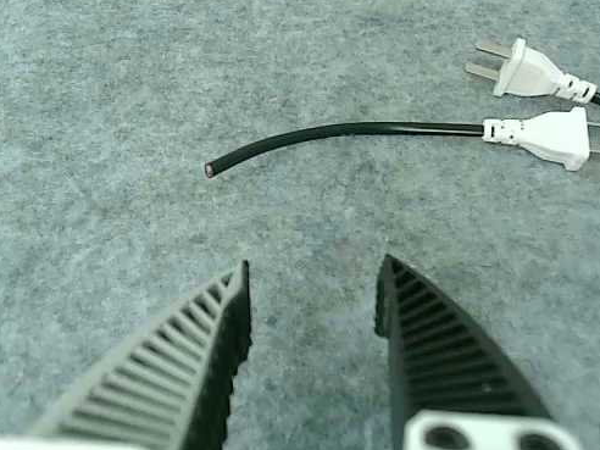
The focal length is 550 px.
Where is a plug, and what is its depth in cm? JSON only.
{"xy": [556, 137], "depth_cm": 21.8}
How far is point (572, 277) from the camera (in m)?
0.196
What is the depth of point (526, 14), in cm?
27.7
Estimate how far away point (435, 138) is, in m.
0.232
